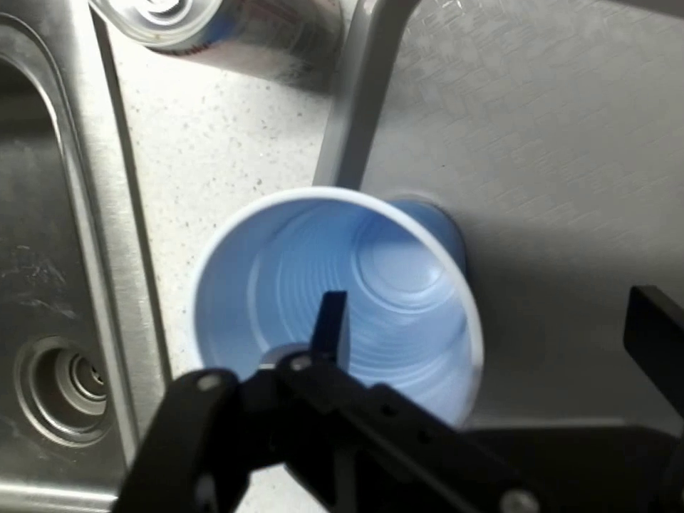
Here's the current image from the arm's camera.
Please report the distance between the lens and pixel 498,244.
approximately 249 millimetres
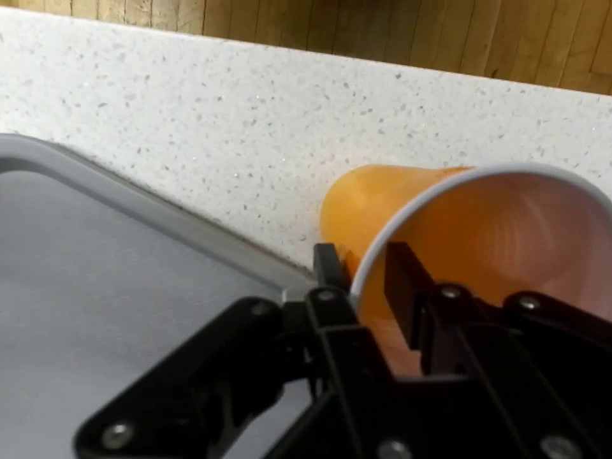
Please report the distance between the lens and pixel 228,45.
approximately 229 millimetres
